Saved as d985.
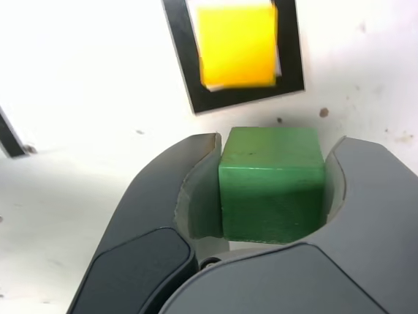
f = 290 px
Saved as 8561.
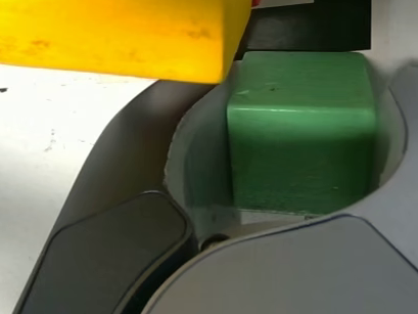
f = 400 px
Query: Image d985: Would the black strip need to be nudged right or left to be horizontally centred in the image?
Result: right
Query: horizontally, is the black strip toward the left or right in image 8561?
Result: right
